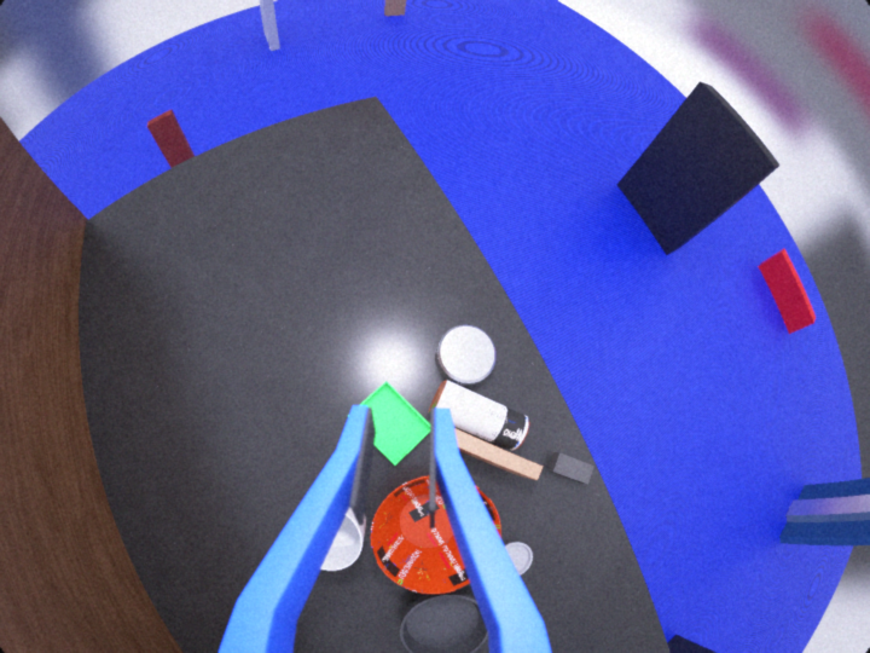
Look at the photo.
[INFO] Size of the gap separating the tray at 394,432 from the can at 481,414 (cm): 1
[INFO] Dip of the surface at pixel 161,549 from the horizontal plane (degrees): 0
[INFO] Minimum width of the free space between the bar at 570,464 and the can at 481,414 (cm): 7
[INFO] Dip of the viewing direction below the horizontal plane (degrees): 69
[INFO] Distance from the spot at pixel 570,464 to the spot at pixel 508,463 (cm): 13
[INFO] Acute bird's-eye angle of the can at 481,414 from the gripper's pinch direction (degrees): 23
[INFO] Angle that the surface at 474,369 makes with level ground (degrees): 0
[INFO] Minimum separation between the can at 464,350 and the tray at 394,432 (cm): 6
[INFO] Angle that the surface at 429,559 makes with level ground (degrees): 66
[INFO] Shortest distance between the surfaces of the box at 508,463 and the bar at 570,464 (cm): 4
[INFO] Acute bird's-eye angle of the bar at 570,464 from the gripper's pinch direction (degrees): 24
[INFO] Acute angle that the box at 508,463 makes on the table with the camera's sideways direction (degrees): 25
